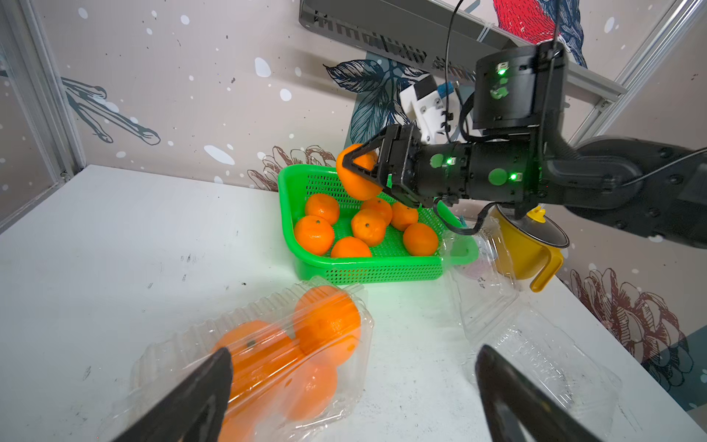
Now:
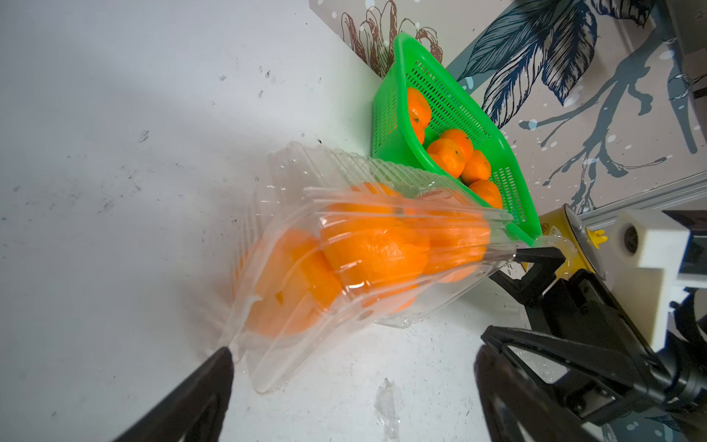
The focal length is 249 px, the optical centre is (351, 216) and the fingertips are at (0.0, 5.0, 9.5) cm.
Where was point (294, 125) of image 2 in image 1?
[219, 284]
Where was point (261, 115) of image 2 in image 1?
[187, 294]
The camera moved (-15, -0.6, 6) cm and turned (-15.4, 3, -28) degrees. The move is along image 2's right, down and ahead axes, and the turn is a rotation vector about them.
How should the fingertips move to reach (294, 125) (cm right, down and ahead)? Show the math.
Match in image 1: (219, 284)
Lens distortion: small
Corrected for the turn = (219, 284) rotated by (15.4, -3, 28) degrees = (202, 145)
Shift in x = 202 - 294 = -92 px
Pixels from centre = 202 - 351 = -149 px
Depth = (focal length × move right - pixels from centre × move ahead) / shift = (249 × (-15) - (-149) × 6) / (-92) = (-3735 - (-894)) / (-92) = -2841 / (-92) = 30.9 cm
Right of the camera ≈ -7.2 cm
Down from the camera ≈ -10.6 cm
Offset = (right, down, depth) - fingertips = (-7.2, -10.6, 30.9) - (0.0, 5.0, 9.5) = (-7.2, -15.6, 21.4) cm
Would closing now pinch that exact spot? no
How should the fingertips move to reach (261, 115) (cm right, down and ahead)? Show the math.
Match in image 1: (187, 294)
Lens distortion: small
Corrected for the turn = (187, 294) rotated by (15.4, -3, 28) degrees = (167, 138)
Shift in x = 167 - 261 = -94 px
Pixels from centre = 167 - 351 = -184 px
Depth = (focal length × move right - pixels from centre × move ahead) / shift = (249 × (-15) - (-184) × 6) / (-94) = (-3735 - (-1104)) / (-94) = -2631 / (-94) = 28.0 cm
Right of the camera ≈ -10.2 cm
Down from the camera ≈ -10.7 cm
Offset = (right, down, depth) - fingertips = (-10.2, -10.7, 28.0) - (0.0, 5.0, 9.5) = (-10.2, -15.7, 18.5) cm
Would closing now pinch that exact spot? no
